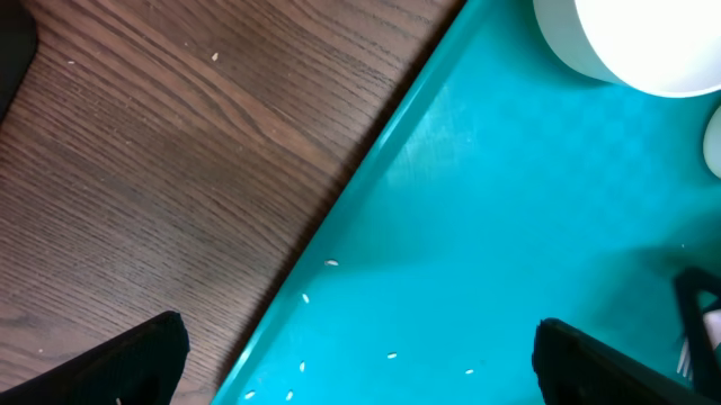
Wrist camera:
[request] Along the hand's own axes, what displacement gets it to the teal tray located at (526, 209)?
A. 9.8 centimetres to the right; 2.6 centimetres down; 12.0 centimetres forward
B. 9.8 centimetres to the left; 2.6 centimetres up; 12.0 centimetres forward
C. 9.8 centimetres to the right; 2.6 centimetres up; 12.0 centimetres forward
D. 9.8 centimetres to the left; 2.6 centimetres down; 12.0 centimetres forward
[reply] A
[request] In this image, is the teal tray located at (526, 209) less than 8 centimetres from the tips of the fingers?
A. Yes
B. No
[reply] B
